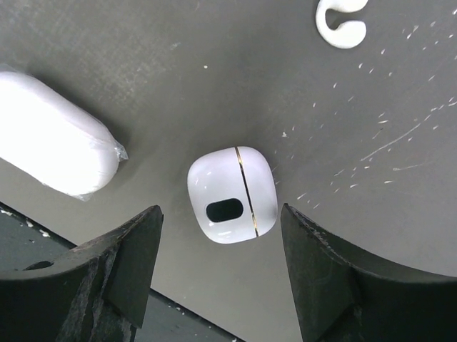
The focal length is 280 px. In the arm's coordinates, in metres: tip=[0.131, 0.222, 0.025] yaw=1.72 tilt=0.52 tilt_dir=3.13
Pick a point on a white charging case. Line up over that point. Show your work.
White charging case: pixel (230, 183)
Spot straight below the gripper: (221, 211)
Gap right in the image ≈ 0.005 m
Gap up in the image ≈ 0.018 m
Image right, in the arm's axes = (cos(yaw), sin(yaw)) = (cos(1.72), sin(1.72)) = (-0.149, 0.989)
Image up, in the arm's axes = (-sin(yaw), cos(yaw)) = (-0.989, -0.149)
Move = gap right × image right + gap up × image up = 0.005 × (-0.149, 0.989) + 0.018 × (-0.989, -0.149) = (-0.019, 0.002) m
Target = tip + move = (0.131, 0.222) + (-0.019, 0.002) = (0.112, 0.224) m
Length of the move = √((-0.019)² + 0.002²) = 0.019 m
Lined up already (within 0.02 m)? 0.019 < 0.02, so yes
